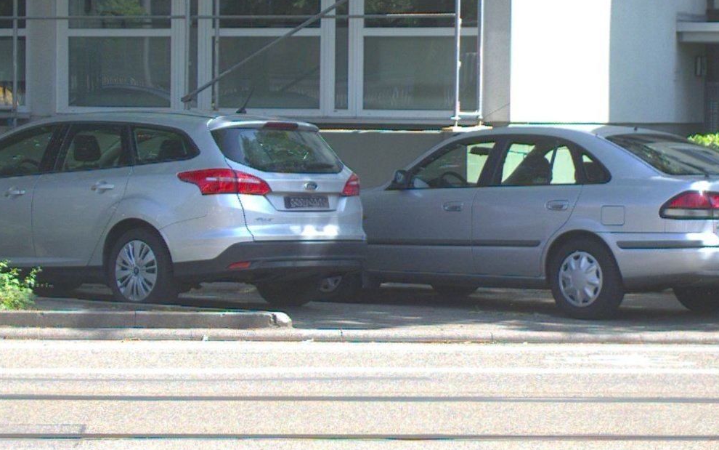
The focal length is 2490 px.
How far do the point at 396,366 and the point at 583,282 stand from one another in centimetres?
358

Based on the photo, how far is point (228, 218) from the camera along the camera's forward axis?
1770 centimetres

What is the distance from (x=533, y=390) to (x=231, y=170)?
15.9ft

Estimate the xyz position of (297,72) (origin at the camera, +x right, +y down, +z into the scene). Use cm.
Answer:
(-68, -167, 2731)

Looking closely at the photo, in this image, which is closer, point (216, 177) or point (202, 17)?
point (216, 177)

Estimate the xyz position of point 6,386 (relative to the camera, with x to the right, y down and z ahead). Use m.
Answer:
(-1.96, 0.89, 13.75)

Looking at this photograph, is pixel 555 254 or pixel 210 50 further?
pixel 210 50

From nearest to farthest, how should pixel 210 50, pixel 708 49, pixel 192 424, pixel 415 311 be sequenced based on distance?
1. pixel 192 424
2. pixel 415 311
3. pixel 210 50
4. pixel 708 49

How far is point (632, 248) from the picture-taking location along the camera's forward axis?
1801 centimetres

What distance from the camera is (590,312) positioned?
720 inches

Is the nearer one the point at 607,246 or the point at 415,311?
the point at 607,246

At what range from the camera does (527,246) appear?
61.6 ft

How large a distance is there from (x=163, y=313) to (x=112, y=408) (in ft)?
16.3

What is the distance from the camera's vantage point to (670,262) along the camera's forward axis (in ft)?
58.6

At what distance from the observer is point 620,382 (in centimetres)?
1408

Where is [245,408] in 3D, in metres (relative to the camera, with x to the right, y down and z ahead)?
(-0.58, 0.92, 12.57)

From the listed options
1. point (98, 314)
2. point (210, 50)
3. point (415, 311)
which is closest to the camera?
point (98, 314)

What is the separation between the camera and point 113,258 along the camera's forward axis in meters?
18.4

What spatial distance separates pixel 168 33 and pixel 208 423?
18.5m

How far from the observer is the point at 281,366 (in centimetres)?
1507

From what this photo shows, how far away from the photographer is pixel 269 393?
43.9ft

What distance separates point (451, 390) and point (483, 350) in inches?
120

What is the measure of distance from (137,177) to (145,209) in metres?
0.27
